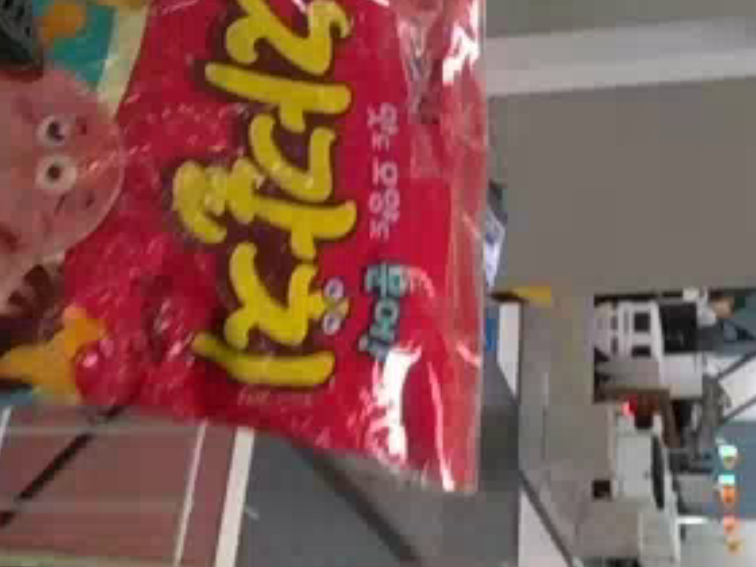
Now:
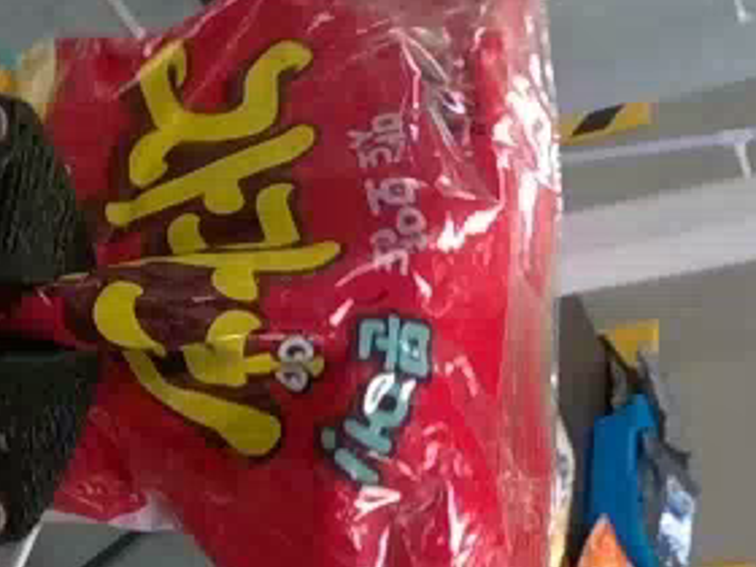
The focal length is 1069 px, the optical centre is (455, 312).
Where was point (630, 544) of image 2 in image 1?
hidden
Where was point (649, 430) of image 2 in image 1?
hidden
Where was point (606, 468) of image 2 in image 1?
hidden
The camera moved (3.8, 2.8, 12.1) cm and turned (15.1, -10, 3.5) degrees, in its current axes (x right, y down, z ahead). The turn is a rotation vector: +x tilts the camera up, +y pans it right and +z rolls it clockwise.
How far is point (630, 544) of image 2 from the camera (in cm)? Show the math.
In image 1: hidden, so can't triangulate
Depth by eye ≈ 139.5 cm
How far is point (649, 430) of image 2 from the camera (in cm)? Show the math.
In image 1: hidden, so can't triangulate
Depth by eye ≈ 154.2 cm
